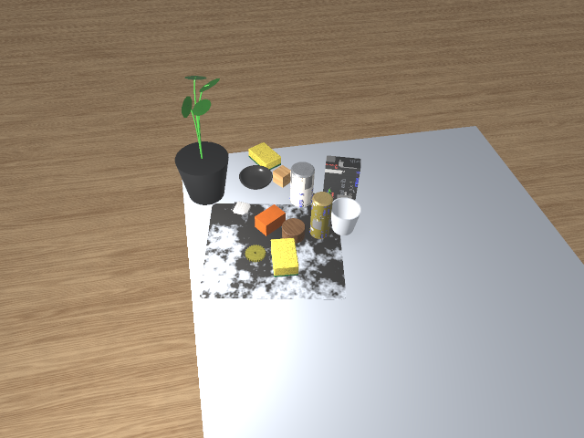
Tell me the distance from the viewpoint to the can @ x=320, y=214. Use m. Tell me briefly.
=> That's 1.26 meters.
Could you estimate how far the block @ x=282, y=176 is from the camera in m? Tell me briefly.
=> Looks like 1.44 meters.
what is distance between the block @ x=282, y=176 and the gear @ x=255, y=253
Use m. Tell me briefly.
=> roughly 0.27 meters
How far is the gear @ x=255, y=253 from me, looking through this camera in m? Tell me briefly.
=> That's 1.29 meters.
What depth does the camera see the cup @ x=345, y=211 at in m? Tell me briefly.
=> I'd say 1.36 meters.
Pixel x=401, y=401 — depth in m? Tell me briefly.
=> 1.03 meters.
